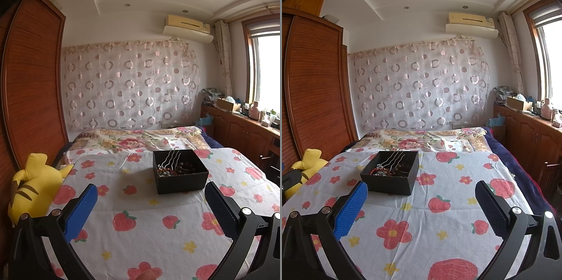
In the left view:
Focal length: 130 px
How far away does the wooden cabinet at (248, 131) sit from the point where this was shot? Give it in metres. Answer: Roughly 1.154 metres.
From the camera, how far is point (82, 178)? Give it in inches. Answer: Roughly 14.5 inches.
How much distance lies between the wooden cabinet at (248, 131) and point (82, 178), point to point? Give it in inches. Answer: Roughly 65.1 inches.
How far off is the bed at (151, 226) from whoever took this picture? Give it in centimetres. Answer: Roughly 22.1 centimetres.
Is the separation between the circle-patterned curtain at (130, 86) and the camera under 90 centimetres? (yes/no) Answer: No.
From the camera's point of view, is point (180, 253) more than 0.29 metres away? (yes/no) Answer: No.
